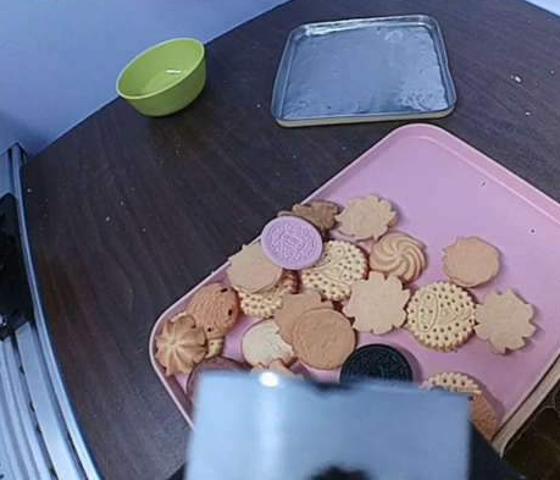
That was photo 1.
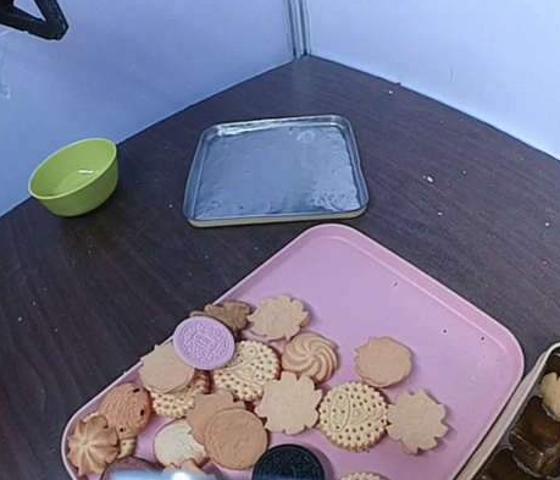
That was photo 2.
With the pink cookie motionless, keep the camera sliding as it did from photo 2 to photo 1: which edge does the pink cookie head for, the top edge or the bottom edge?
the top edge
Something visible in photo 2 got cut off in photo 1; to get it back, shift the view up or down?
up
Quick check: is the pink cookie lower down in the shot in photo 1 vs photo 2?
no
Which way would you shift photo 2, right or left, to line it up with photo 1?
right
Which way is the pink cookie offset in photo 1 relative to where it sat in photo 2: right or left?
right
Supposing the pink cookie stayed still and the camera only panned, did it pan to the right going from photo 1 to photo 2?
yes
